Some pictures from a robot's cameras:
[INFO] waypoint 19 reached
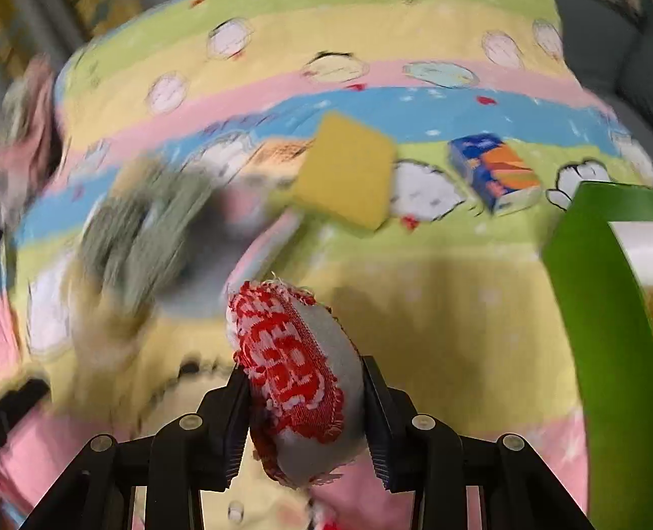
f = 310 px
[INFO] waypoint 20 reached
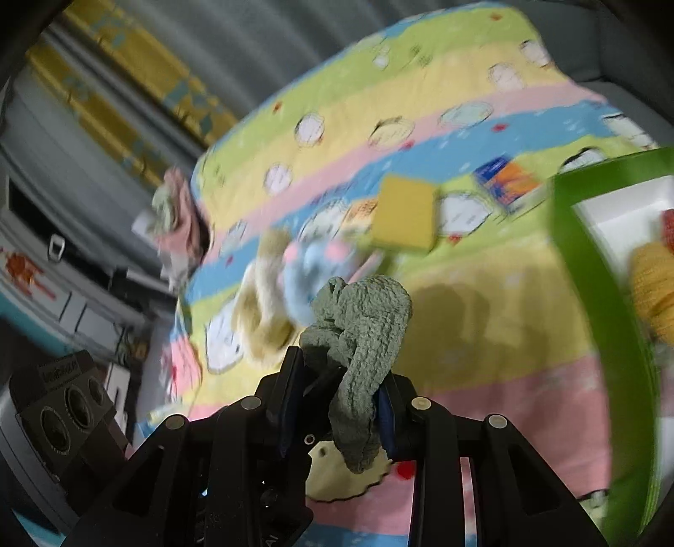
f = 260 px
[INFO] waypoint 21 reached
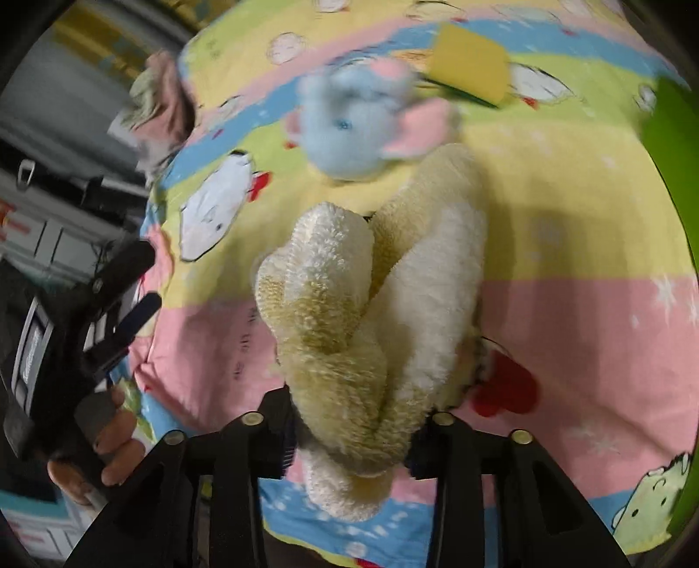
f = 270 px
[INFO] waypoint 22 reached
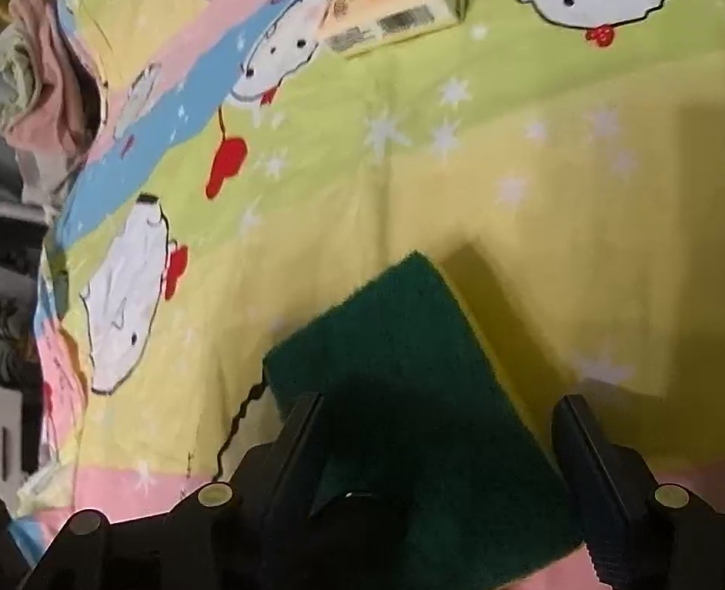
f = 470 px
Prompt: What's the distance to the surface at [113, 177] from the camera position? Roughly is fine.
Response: about 18 in

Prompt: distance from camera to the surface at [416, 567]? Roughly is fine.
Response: about 4 in

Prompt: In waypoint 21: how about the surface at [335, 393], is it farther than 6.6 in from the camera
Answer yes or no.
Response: no

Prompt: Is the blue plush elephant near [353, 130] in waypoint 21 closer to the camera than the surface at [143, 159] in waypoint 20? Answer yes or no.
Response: yes

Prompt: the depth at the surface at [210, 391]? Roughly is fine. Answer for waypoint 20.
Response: about 14 in

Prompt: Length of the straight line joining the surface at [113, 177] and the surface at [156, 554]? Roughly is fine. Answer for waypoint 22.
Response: about 19 in

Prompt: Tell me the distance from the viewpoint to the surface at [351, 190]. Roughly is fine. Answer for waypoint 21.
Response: about 7 in

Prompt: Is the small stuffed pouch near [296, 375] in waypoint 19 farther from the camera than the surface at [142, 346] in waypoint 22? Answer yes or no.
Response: no

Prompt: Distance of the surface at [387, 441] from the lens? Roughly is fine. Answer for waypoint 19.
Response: about 3 in

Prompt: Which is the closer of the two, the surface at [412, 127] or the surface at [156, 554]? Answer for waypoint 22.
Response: the surface at [156, 554]

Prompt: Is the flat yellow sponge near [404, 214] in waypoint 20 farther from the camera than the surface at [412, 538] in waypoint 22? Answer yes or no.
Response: yes

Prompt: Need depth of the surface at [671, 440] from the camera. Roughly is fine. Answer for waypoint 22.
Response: about 4 in

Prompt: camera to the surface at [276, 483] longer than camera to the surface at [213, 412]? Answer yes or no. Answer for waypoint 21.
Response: no

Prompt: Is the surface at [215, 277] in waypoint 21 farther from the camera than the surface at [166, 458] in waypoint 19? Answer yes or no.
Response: yes

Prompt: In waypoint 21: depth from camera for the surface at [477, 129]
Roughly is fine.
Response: about 6 in

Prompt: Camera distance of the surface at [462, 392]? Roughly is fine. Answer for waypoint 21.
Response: about 4 in

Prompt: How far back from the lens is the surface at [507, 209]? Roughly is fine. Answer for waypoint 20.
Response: about 8 in

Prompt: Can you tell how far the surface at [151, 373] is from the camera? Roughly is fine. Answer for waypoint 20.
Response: about 63 in

